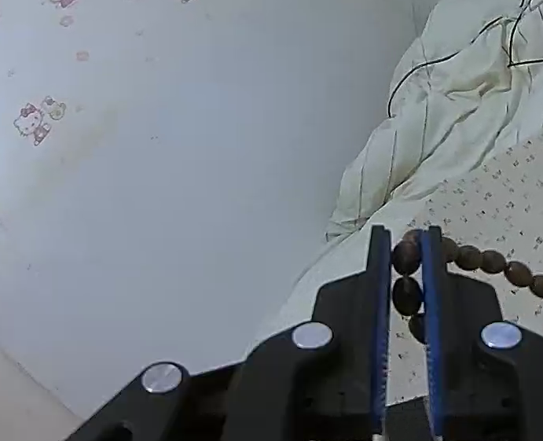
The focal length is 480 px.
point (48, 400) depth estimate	847 mm
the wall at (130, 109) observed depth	1055 mm
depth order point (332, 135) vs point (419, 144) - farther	point (332, 135)
